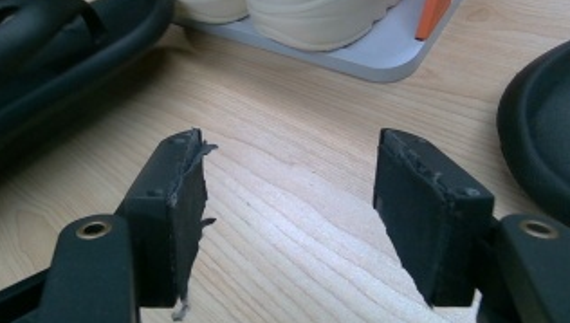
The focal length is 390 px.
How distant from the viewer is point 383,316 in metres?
0.18

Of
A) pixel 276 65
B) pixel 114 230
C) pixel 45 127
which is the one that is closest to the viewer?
pixel 114 230

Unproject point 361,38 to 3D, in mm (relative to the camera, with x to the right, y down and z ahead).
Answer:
(50, -80, 255)

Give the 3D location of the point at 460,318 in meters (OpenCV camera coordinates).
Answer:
(0.072, 0.064, 0.170)

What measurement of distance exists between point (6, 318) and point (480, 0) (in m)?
0.30

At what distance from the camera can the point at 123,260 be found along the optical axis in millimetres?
61

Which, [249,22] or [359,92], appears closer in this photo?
[359,92]

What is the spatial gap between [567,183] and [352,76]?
5.10 inches

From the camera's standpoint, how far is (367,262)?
0.625 ft

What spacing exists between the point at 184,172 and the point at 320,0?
0.579 feet

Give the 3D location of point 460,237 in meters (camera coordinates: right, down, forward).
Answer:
(0.032, 0.014, 0.076)

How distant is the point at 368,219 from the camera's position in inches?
7.94

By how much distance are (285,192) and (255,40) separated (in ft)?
0.42

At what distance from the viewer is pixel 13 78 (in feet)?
0.75

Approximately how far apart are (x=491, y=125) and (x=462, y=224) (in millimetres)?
162

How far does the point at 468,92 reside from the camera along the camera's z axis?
228mm

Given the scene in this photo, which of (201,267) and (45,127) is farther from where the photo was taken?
(45,127)

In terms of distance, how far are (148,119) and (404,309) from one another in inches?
8.06

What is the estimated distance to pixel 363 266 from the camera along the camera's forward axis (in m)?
0.19

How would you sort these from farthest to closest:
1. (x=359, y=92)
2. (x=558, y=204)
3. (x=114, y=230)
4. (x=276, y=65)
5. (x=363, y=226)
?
(x=276, y=65) → (x=359, y=92) → (x=363, y=226) → (x=558, y=204) → (x=114, y=230)

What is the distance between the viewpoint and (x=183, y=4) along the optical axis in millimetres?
285

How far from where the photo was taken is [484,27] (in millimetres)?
251
